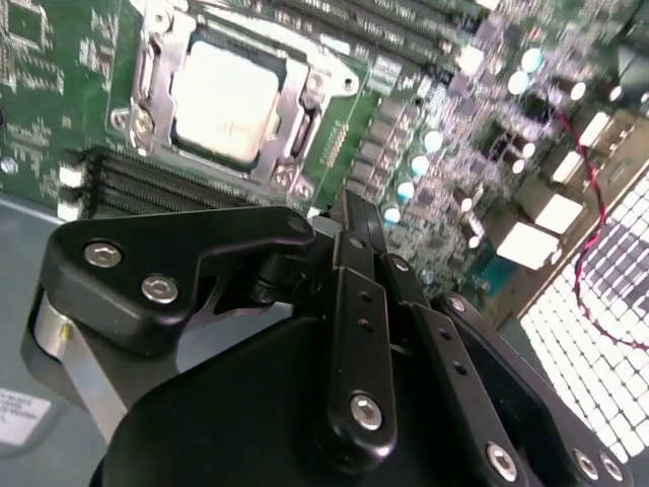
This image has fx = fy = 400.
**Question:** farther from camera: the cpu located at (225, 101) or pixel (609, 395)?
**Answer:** The cpu located at (225, 101)

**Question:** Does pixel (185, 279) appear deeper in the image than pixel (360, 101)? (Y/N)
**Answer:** N

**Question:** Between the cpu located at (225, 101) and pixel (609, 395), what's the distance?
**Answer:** 18.7 cm

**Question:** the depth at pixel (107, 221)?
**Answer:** 7.9 cm

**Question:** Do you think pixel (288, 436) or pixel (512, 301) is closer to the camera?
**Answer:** Pixel (288, 436)

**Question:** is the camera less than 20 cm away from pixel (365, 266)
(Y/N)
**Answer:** Y

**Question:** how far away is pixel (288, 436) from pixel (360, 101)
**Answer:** 15.3 cm

